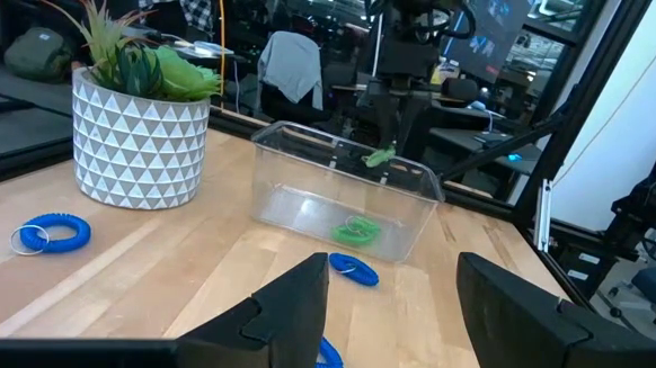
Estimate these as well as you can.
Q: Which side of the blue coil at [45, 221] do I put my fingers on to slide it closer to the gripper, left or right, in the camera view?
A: left
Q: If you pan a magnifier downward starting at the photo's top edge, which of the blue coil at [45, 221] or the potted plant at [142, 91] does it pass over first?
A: the potted plant
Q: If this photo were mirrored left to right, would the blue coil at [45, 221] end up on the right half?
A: yes
